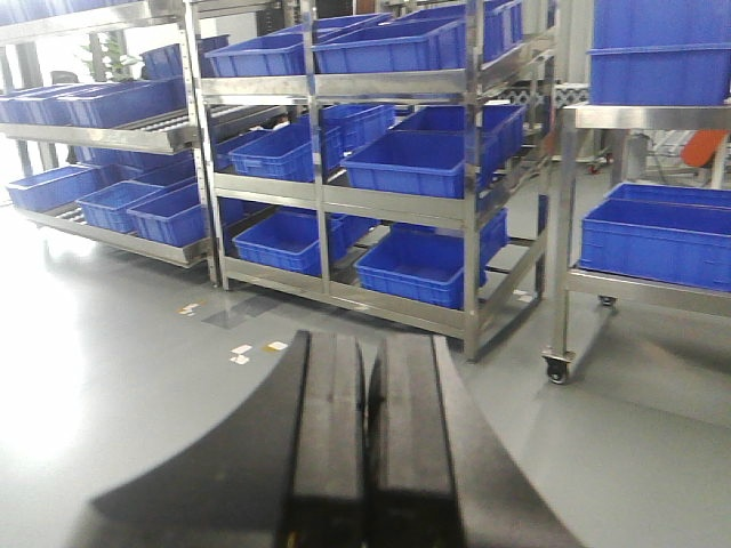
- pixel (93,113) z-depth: 274.6 cm
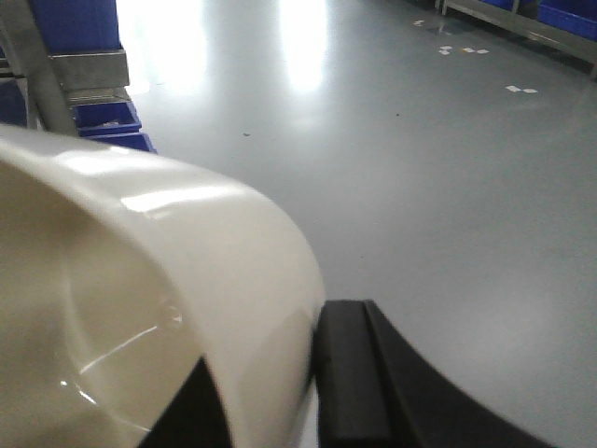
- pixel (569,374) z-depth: 114.0 cm
